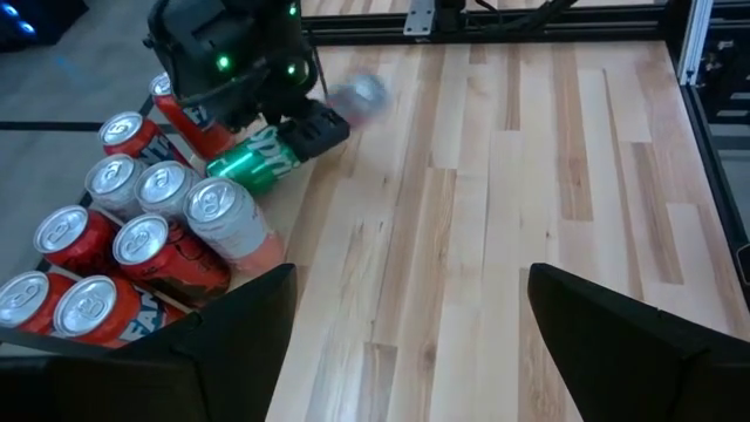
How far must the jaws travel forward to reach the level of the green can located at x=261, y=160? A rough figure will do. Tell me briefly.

Around 33 cm to go.

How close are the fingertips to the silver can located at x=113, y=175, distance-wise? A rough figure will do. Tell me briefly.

Around 43 cm, I'd say.

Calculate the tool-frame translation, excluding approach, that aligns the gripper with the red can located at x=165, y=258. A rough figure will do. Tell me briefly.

Shift 21 cm to the left and 10 cm down.

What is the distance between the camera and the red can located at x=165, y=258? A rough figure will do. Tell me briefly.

Roughly 35 cm.

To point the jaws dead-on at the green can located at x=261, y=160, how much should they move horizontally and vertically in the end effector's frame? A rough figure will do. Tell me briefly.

You'd move 14 cm to the left and 3 cm down.

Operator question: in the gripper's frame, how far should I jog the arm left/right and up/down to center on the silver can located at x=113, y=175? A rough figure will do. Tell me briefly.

It's 30 cm to the left and 4 cm down.

